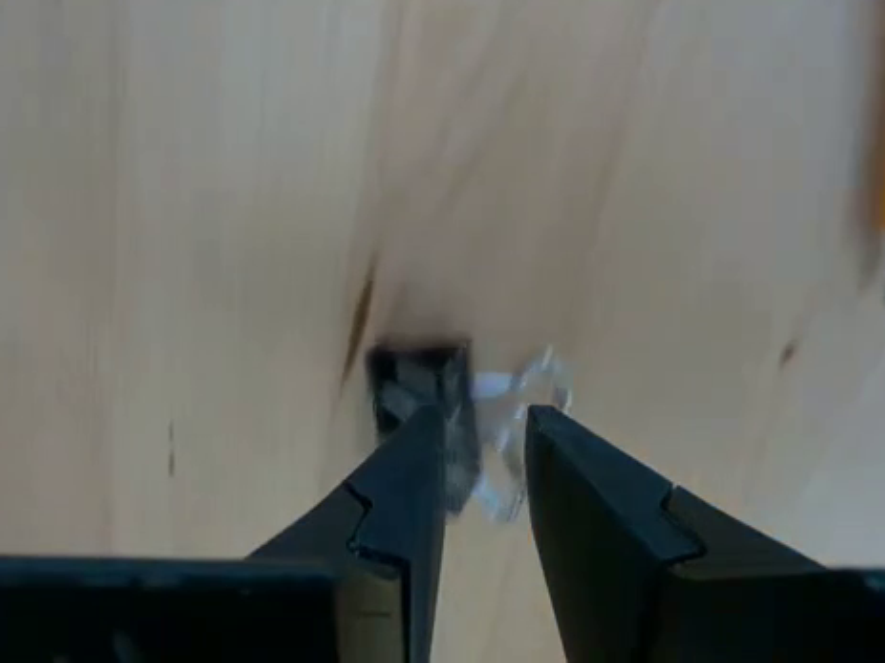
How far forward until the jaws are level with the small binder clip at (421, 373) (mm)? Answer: 21mm
